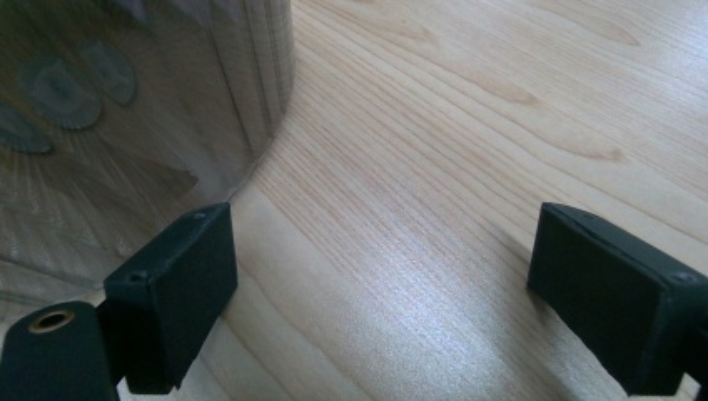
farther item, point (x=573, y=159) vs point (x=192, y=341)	point (x=573, y=159)
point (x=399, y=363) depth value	0.090 m
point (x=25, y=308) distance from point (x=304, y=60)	0.115 m
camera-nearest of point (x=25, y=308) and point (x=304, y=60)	point (x=25, y=308)
